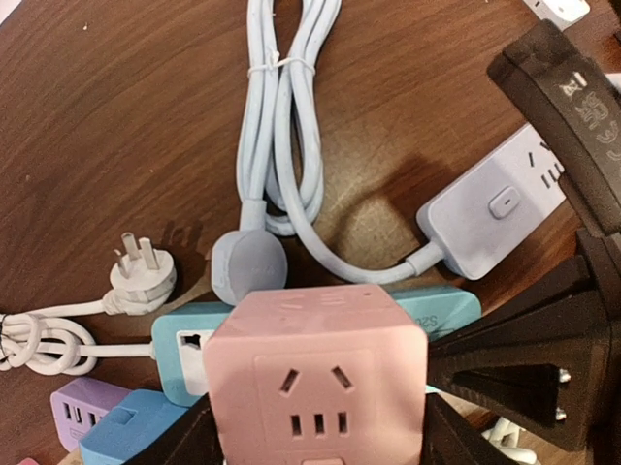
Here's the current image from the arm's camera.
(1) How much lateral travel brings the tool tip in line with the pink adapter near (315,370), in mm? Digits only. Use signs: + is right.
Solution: -2
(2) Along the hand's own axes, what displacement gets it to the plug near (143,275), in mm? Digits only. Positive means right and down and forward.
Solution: (-89, -12, 62)
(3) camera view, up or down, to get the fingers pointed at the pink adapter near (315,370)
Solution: up
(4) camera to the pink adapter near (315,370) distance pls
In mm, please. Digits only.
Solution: 78
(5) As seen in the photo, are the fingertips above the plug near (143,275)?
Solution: no
